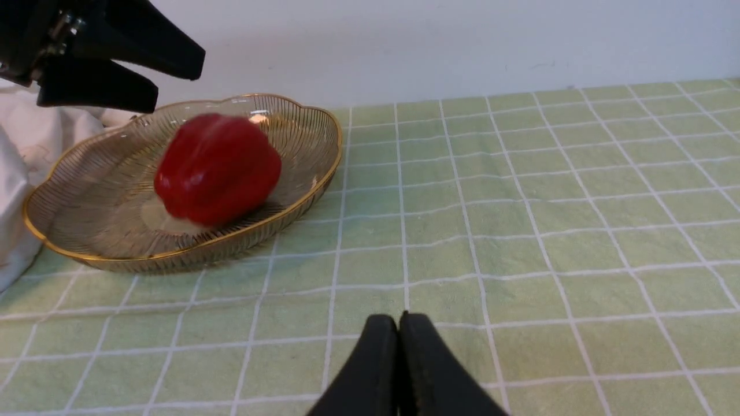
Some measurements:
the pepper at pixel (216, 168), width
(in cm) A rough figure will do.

9cm

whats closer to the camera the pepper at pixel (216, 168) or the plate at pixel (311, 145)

the pepper

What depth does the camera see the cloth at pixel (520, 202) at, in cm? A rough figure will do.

41cm

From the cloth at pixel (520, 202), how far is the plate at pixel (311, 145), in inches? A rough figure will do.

7in

